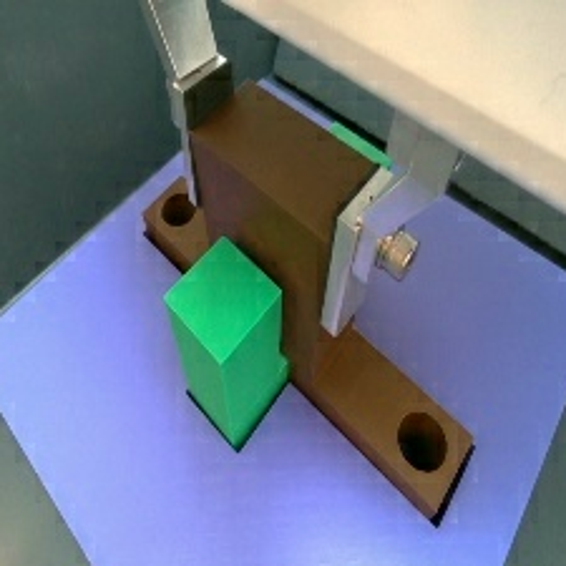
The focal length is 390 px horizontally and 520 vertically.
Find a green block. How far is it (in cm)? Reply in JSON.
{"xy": [225, 313], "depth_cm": 13.5}
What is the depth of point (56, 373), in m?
0.188
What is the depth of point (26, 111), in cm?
24.9
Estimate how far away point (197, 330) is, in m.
0.132
